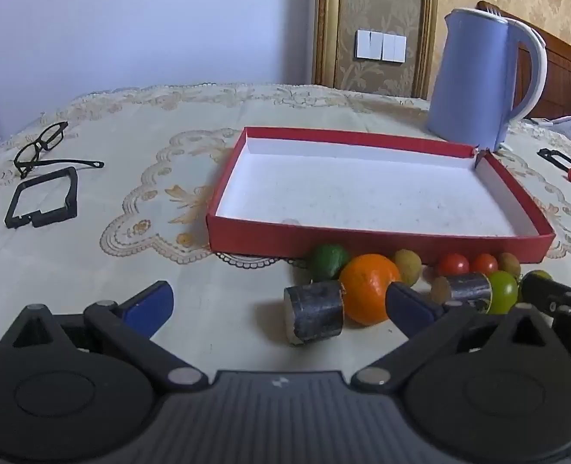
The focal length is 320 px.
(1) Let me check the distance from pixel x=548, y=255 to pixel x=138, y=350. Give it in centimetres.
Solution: 35.4
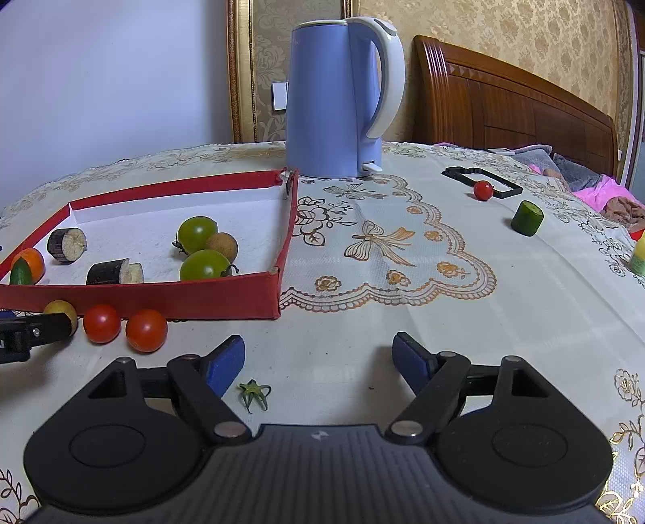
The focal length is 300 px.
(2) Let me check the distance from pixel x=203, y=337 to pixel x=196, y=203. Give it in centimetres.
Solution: 20.4
